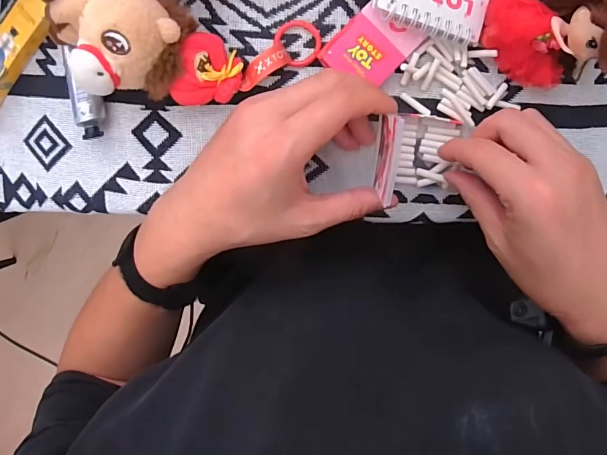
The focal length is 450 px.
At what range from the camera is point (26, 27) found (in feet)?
0.89

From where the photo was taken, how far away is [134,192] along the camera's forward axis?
334 mm

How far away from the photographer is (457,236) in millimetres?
336

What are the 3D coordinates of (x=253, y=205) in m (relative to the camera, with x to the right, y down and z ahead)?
(-0.029, -0.013, 0.262)

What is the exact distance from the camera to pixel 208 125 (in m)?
0.32

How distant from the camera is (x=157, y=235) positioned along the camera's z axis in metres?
0.30

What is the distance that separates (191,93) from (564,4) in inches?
10.50

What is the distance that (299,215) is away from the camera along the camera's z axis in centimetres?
27.3

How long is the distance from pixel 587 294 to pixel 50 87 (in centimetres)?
41.3

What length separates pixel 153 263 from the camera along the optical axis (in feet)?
0.99

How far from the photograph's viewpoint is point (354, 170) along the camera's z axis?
319 mm

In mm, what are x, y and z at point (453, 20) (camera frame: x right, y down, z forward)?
(102, -137, 268)

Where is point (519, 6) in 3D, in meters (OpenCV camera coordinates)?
(0.147, -0.144, 0.250)

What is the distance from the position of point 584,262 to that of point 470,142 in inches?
3.97

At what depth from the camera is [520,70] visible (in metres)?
0.28

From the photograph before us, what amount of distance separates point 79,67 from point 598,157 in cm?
39.4
